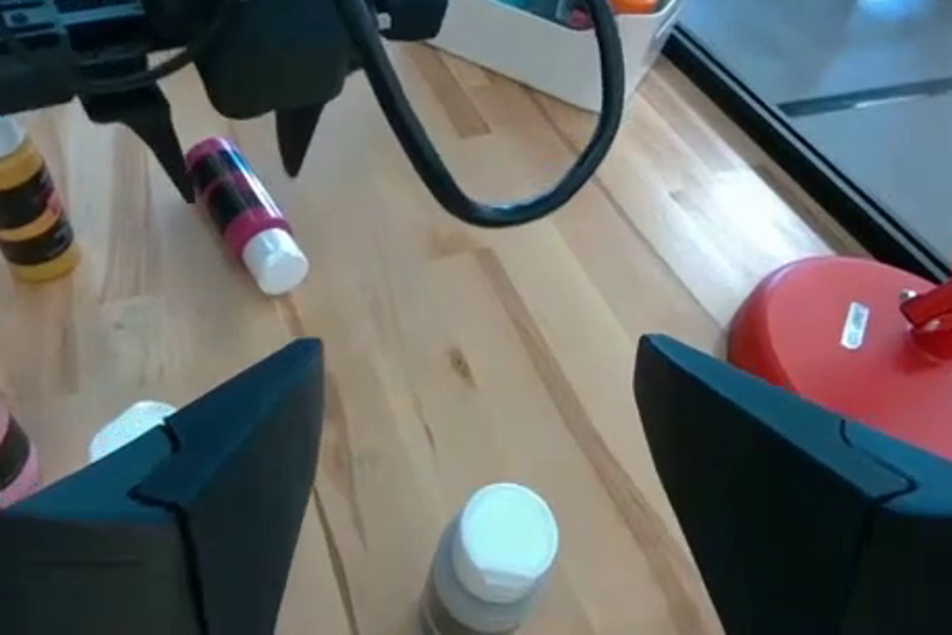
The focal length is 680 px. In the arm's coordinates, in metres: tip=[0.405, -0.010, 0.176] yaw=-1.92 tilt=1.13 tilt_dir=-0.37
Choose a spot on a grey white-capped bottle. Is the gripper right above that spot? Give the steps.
Grey white-capped bottle: pixel (494, 553)
Going straight down, the gripper lands at: (456, 577)
Gap right in the image ≈ 0.009 m
Gap up in the image ≈ 0.003 m
Image right, in the arm's axes = (cos(yaw), sin(yaw)) = (cos(-1.92), sin(-1.92)) = (-0.342, -0.940)
Image up, in the arm's axes = (-sin(yaw), cos(yaw)) = (0.940, -0.342)
Move = gap right × image right + gap up × image up = 0.009 × (-0.342, -0.940) + 0.003 × (0.940, -0.342) = (0.000, -0.009) m
Target = tip + move = (0.405, -0.010) + (0.000, -0.009) = (0.405, -0.019) m
Length of the move = √(0.000² + (-0.009)²) = 0.009 m
Lined up (within 0.02 m)? 0.009 < 0.02, so yes
